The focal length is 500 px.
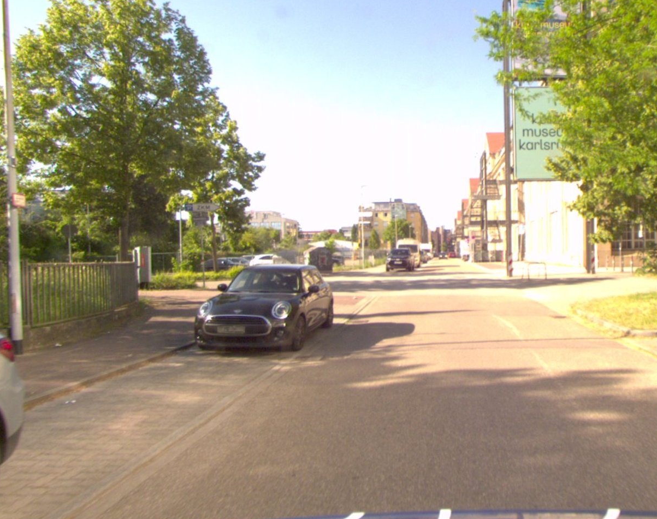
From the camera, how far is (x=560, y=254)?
3810cm

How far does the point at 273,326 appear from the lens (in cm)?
830

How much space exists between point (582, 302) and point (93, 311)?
1234cm

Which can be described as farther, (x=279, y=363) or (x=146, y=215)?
(x=146, y=215)

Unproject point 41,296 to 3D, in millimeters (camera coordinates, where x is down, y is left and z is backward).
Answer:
(748, 5468, -11637)

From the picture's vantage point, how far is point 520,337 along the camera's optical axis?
9109mm

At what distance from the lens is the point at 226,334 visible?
8295 millimetres

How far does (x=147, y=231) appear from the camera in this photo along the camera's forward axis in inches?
2687

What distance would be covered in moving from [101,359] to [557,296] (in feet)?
45.1

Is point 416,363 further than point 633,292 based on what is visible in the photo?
No

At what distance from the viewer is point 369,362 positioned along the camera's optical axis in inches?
315

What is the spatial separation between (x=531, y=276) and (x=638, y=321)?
16.5m

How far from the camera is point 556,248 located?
4060 cm

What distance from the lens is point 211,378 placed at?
768 cm

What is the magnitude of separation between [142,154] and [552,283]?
60.2ft

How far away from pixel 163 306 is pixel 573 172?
17.2 meters

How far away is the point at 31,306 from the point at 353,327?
613cm

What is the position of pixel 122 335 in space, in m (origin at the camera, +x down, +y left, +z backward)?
(1.56, 3.99, -11.50)

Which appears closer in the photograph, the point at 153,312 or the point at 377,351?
the point at 377,351

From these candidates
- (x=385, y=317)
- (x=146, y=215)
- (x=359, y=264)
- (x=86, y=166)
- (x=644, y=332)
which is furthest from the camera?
(x=146, y=215)

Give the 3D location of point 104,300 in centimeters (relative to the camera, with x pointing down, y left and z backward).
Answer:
(86, 441, -1177)

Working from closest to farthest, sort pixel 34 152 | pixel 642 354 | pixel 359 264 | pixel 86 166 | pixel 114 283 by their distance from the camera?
pixel 642 354, pixel 114 283, pixel 34 152, pixel 86 166, pixel 359 264

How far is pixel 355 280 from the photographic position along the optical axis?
87.2 feet
